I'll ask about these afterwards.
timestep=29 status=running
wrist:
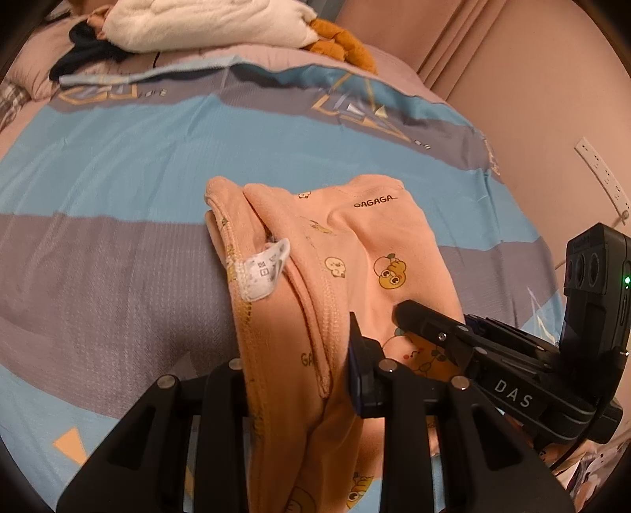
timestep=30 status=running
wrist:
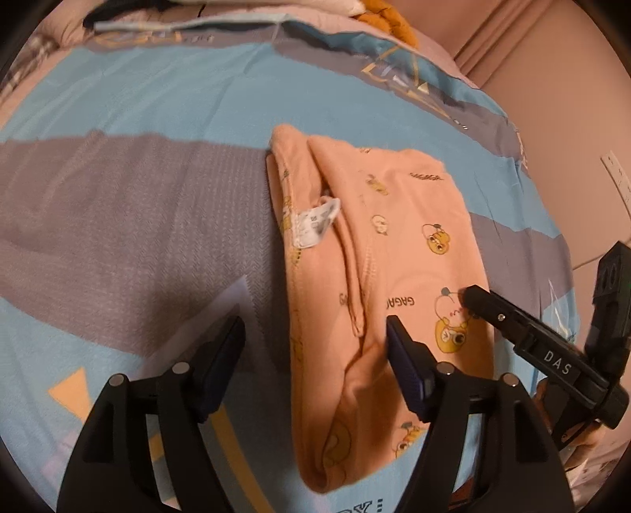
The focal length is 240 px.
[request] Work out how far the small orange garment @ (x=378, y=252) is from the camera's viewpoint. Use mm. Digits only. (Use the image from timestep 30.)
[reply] 124
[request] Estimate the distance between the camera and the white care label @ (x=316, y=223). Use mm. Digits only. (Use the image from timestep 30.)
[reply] 119
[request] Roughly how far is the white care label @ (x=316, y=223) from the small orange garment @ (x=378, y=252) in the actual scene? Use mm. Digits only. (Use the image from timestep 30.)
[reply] 36
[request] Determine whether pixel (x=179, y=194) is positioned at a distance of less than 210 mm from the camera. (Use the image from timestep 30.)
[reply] Yes
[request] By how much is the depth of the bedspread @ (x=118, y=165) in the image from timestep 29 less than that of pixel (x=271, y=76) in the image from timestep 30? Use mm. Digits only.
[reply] 51
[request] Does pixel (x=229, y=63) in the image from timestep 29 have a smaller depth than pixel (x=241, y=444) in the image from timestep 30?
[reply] No
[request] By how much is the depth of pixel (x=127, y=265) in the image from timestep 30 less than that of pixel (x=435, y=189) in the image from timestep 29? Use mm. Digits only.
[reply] 273
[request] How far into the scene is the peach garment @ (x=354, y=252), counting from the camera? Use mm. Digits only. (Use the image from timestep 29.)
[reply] 148
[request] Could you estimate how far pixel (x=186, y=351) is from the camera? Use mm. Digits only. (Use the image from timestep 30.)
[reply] 106
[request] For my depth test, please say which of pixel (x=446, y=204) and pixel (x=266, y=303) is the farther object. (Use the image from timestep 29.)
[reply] pixel (x=446, y=204)
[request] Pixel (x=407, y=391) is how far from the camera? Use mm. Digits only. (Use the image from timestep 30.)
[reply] 77
